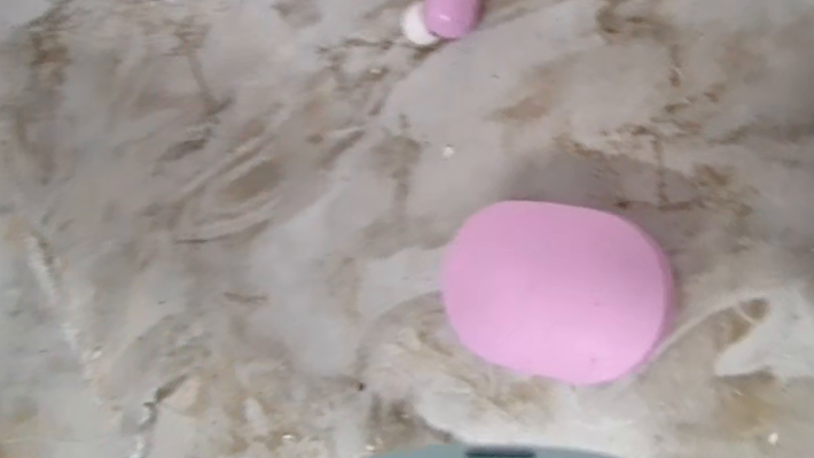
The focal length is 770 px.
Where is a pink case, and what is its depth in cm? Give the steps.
Location: (556, 284)
Opposite edges: (443, 265), (670, 315)
Span in the image = √((670 − 443)² + (315 − 265)²) = 232 px
Real span ≈ 5.9 cm
Distance from the camera = focal length × real span ÷ span in the image = 770 × 5.9 ÷ 232 = 19.6 cm
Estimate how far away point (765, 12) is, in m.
0.20
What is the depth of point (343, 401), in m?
0.24
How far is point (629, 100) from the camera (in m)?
0.21
